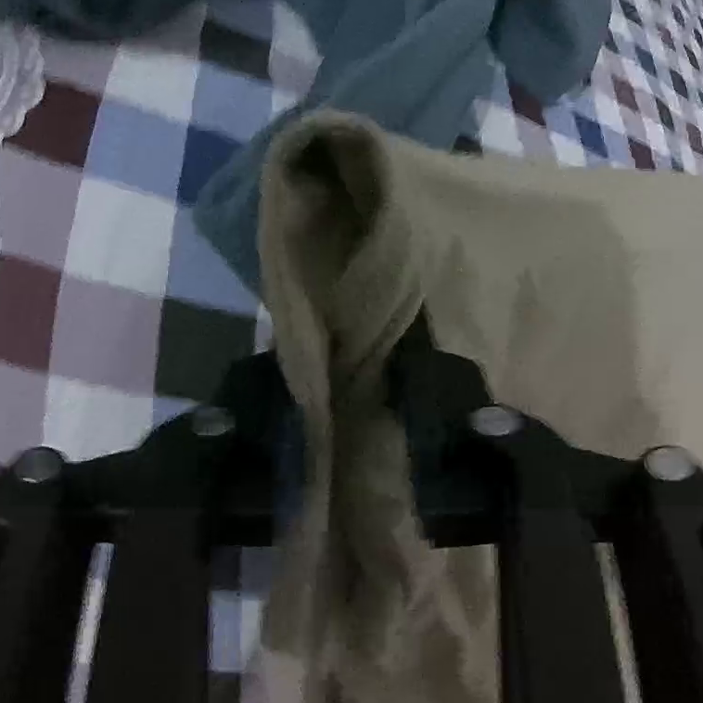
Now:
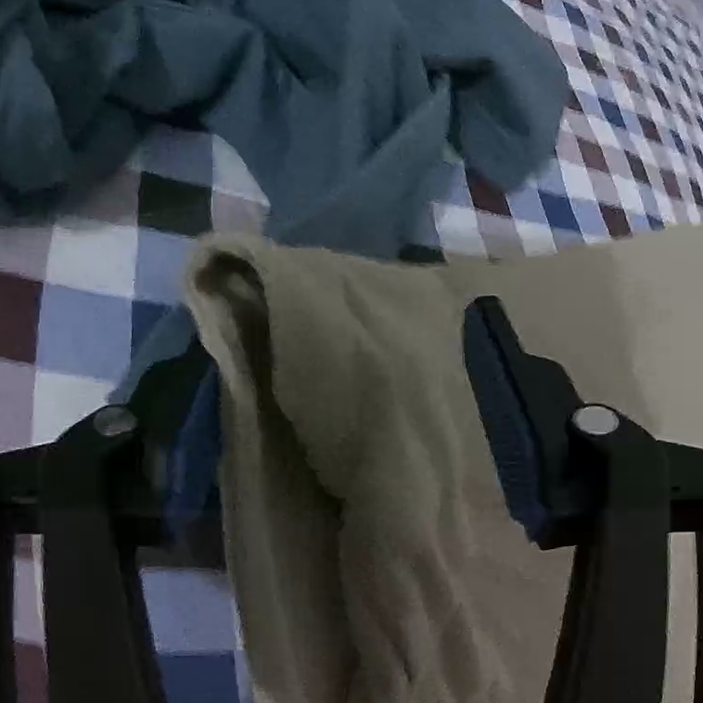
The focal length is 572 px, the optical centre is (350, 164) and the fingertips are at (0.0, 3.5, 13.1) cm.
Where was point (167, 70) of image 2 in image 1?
out of view
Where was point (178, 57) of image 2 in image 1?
out of view
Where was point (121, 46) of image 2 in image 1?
out of view
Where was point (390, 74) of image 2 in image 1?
out of view
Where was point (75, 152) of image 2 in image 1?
out of view
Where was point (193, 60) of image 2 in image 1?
out of view
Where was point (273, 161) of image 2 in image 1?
[329, 26]
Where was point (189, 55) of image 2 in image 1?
out of view
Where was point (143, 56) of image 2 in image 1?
out of view
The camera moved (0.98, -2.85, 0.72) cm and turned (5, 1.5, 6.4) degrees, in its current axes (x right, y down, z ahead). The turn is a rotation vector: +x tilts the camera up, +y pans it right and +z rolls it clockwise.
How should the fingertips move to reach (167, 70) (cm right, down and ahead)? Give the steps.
Match in image 1: out of view, so can't triangulate
Depth ≈ 17.4 cm
Right of the camera ≈ -5.8 cm
Down from the camera ≈ -3.0 cm
Offset = (right, down, depth) - fingertips = (-5.8, -3.0, 17.4) - (0.0, 3.5, 13.1) = (-5.8, -6.5, 4.3) cm
Between the fingers? no
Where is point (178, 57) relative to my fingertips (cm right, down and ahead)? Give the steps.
Match in image 1: out of view, so can't triangulate
Depth ≈ 17.6 cm
Right of the camera ≈ -5.5 cm
Down from the camera ≈ -3.5 cm
Offset = (right, down, depth) - fingertips = (-5.5, -3.5, 17.6) - (0.0, 3.5, 13.1) = (-5.5, -7.0, 4.5) cm
Between the fingers? no
